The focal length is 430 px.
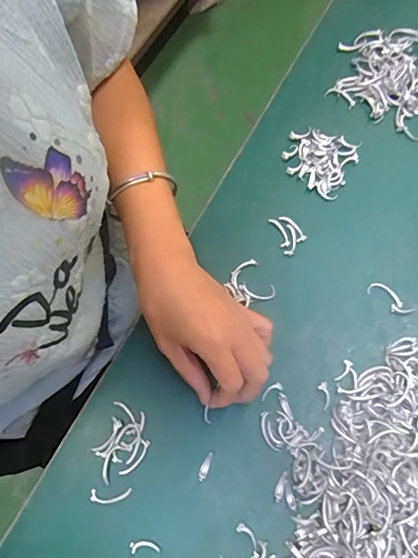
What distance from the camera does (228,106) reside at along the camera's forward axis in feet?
4.37

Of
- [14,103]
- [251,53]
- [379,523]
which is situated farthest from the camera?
[251,53]

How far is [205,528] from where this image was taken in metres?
0.32

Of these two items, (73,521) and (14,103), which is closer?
(14,103)

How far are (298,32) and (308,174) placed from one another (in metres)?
1.24

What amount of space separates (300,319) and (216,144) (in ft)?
3.51

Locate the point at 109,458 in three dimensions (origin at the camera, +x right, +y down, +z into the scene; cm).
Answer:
(-7.6, 13.7, 33.3)

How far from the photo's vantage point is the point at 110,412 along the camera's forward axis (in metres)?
0.34

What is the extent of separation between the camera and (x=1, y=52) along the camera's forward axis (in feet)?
0.68

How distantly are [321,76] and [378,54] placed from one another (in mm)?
62

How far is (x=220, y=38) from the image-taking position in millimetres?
1390

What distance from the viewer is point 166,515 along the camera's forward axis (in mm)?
320

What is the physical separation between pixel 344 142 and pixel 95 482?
36.6cm

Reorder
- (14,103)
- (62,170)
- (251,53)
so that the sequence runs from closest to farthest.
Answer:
(14,103), (62,170), (251,53)

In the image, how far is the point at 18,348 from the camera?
10.20 inches

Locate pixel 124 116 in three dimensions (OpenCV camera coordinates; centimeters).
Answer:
(-7.2, -13.8, 37.0)

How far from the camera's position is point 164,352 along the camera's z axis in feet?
1.06

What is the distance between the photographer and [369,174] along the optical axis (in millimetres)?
407

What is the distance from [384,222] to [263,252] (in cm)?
11.4

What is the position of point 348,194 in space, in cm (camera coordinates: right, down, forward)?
(12.9, -7.8, 40.2)

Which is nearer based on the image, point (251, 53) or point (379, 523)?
point (379, 523)

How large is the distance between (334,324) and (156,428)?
168 millimetres

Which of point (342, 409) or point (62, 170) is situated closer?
point (62, 170)
